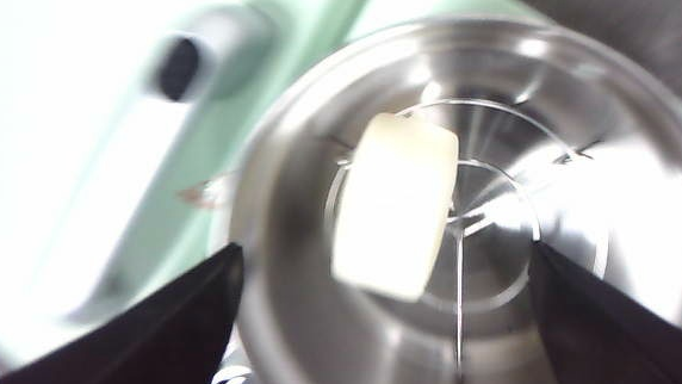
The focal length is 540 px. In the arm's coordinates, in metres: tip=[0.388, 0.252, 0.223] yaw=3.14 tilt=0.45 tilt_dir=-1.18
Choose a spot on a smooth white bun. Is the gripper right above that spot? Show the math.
Smooth white bun: pixel (394, 205)
Going straight down, the gripper lands at: (416, 227)
Offset right in the picture ≈ -0.007 m
Offset up in the picture ≈ 0.007 m
Picture right, in the arm's axes = (cos(yaw), sin(yaw)) = (cos(3.14), sin(3.14)) = (-1.000, 0.002)
Picture up, in the arm's axes = (-sin(yaw), cos(yaw)) = (-0.002, -1.000)
Move = offset right * picture right + offset up * picture up = -0.007 * (-1.000, 0.002) + 0.007 * (-0.002, -1.000) = (0.007, -0.007) m
Goal = tip + move = (0.388, 0.252) + (0.007, -0.007) = (0.395, 0.245) m
Length of the move = sqrt(0.007^2 + (-0.007)^2) = 0.010 m
Lined up (within 0.02 m)? 0.010 < 0.02, so yes
